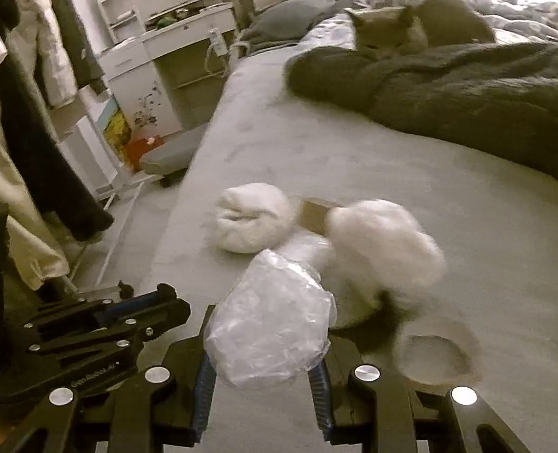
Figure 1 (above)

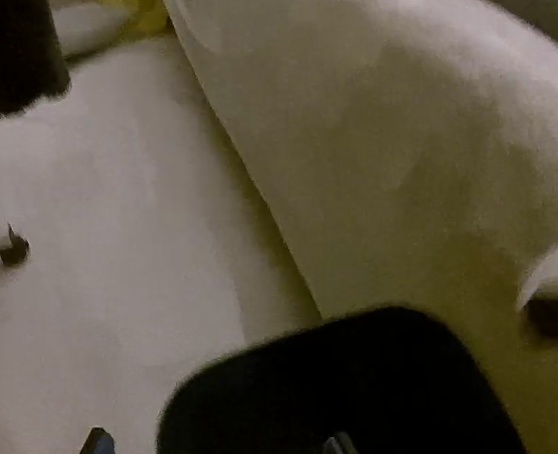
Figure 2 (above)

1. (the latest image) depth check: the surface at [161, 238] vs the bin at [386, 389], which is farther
the surface at [161, 238]
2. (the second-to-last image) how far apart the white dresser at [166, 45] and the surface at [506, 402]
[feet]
5.8 ft
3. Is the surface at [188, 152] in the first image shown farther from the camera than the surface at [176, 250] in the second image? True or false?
true
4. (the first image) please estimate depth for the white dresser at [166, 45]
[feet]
4.6 ft
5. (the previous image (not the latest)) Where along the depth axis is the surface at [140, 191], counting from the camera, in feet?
4.5 ft
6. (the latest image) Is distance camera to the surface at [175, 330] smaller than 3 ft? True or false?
true
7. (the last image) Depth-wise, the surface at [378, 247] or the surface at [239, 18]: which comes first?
the surface at [378, 247]
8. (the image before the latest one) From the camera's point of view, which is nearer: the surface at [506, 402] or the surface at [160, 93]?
the surface at [506, 402]
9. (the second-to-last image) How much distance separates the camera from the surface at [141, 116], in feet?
5.4 ft
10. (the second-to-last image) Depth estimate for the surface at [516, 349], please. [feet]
0.5 ft
